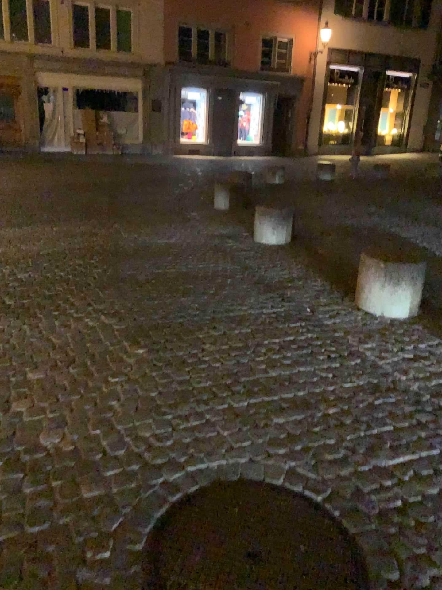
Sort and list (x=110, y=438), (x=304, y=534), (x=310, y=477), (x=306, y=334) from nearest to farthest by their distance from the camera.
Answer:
(x=304, y=534) < (x=310, y=477) < (x=110, y=438) < (x=306, y=334)

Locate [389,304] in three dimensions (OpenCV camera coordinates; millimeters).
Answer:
(1299, 121, 3744)

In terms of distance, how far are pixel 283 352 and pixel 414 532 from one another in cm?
144

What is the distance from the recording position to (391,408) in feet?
8.38

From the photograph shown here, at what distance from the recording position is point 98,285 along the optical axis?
13.2 ft

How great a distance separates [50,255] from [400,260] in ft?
10.5

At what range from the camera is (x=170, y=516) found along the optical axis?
1773 mm

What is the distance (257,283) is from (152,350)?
62.9 inches

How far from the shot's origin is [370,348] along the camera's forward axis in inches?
127

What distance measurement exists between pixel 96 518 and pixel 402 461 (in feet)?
4.30

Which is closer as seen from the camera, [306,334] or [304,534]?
[304,534]

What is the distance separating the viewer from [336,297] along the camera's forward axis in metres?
4.13

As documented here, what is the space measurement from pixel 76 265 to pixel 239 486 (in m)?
3.11

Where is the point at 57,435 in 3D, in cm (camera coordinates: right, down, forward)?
(-73, 66, 217)

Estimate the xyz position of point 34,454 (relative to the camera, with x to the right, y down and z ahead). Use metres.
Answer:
(-0.78, 0.70, 2.06)

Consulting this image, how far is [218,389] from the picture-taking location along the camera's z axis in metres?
2.61

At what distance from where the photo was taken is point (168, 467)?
2.01 m

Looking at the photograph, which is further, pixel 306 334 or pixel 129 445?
pixel 306 334

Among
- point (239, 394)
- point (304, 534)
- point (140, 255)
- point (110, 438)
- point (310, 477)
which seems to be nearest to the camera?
point (304, 534)

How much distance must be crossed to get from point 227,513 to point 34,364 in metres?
1.53

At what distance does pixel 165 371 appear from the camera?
276 centimetres

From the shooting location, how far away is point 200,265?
4.75 meters

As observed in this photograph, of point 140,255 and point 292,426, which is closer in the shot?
point 292,426
